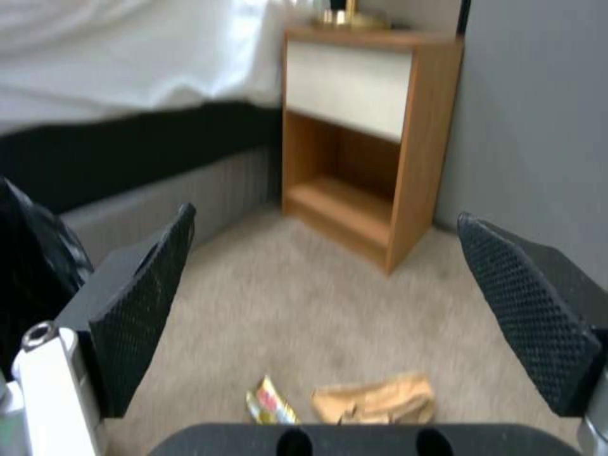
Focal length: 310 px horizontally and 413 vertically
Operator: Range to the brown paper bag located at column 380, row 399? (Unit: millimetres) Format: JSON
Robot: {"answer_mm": 483}
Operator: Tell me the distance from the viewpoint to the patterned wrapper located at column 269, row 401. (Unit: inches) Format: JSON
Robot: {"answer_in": 20.1}
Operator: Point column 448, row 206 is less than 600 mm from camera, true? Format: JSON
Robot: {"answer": false}
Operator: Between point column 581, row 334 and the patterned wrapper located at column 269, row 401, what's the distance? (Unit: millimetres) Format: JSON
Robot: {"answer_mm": 497}
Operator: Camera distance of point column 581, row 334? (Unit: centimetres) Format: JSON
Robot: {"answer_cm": 6.9}
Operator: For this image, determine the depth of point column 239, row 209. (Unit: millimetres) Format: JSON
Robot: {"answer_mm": 976}
